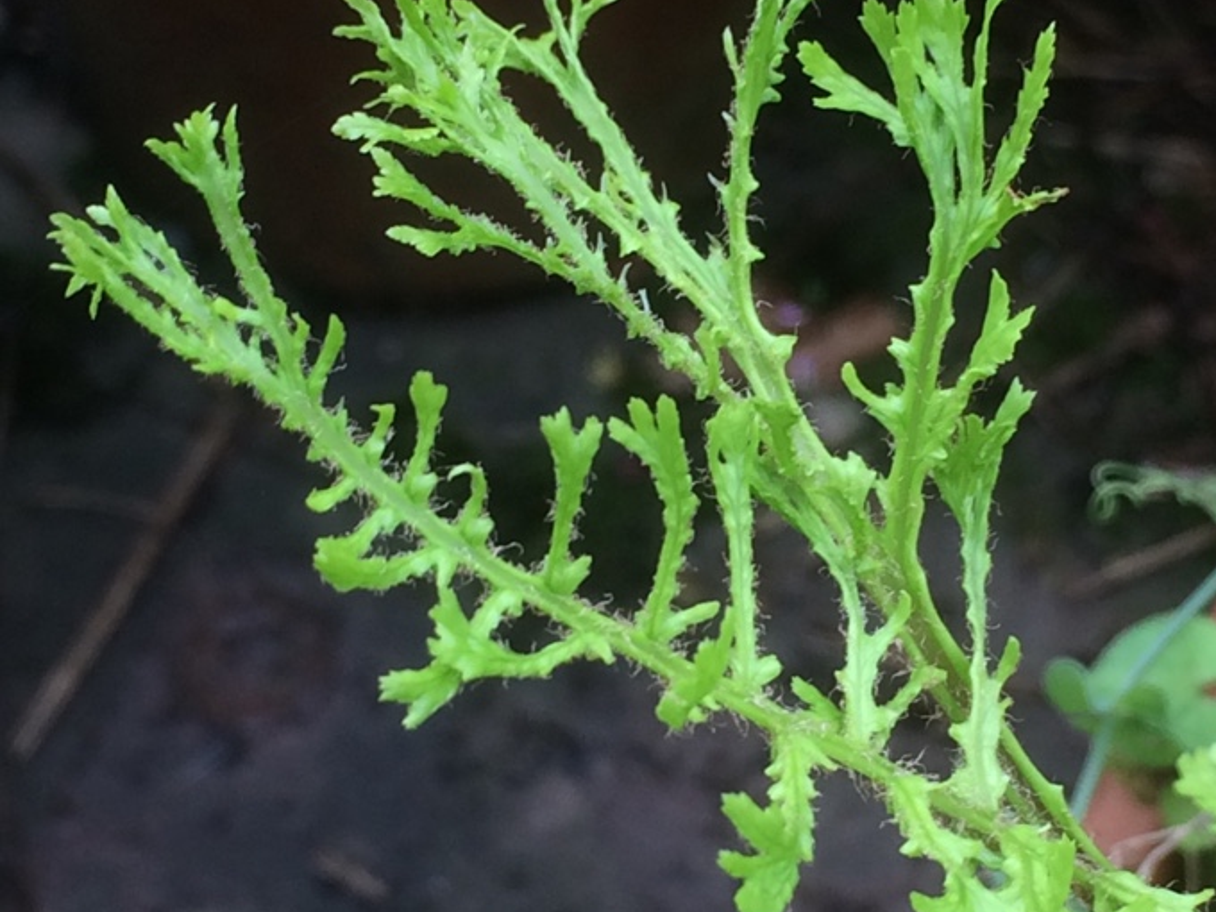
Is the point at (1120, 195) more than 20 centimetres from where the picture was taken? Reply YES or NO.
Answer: YES
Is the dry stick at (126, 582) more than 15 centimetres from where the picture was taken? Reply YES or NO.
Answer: YES
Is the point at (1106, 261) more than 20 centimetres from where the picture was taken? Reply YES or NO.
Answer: YES
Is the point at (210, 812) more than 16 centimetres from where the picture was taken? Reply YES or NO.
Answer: YES
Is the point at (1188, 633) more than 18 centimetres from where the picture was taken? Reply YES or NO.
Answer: YES
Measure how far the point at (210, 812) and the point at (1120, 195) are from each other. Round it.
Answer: 7 inches
